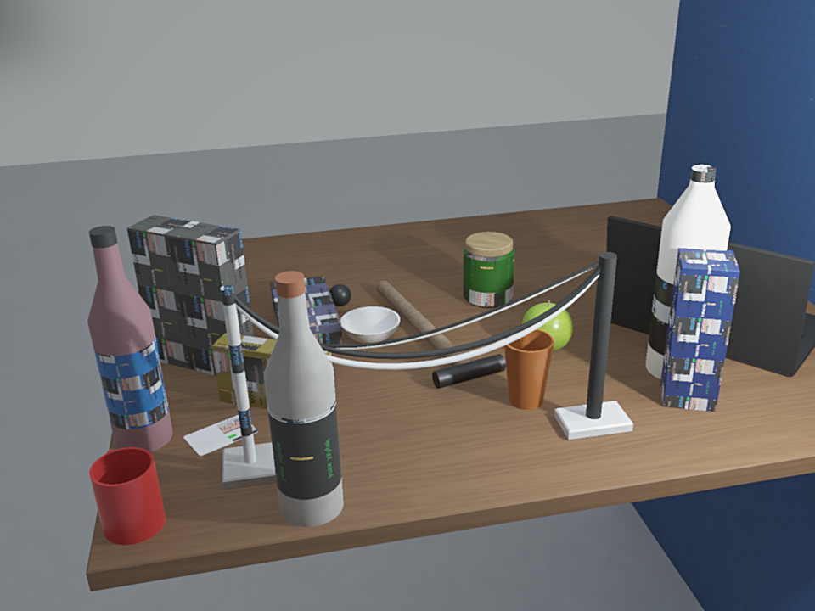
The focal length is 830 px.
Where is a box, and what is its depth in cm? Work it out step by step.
Location: (188, 285)
Edge pixels: (182, 220), (201, 372)
Apparent size = sqrt((201 - 182)^2 + (372 - 220)^2) = 153 px
Real size: about 23.5 cm
Depth = focal length * real size / apparent size = 830 * 23.5 / 153 = 127.5 cm
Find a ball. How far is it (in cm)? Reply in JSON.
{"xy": [340, 294], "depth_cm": 144.4}
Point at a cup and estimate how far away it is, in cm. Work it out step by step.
Location: (528, 368)
Edge pixels: (506, 364), (548, 372)
Apparent size = sqrt((548 - 506)^2 + (372 - 364)^2) = 43 px
Real size: about 5.7 cm
Depth = focal length * real size / apparent size = 830 * 5.7 / 43 = 110.0 cm
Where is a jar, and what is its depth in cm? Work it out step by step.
Location: (488, 269)
Edge pixels: (463, 269), (512, 270)
Apparent size = sqrt((512 - 463)^2 + (270 - 269)^2) = 49 px
Real size: about 8.4 cm
Depth = focal length * real size / apparent size = 830 * 8.4 / 49 = 142.3 cm
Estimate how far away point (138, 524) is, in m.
0.938
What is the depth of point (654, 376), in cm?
123.8
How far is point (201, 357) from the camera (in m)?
1.265
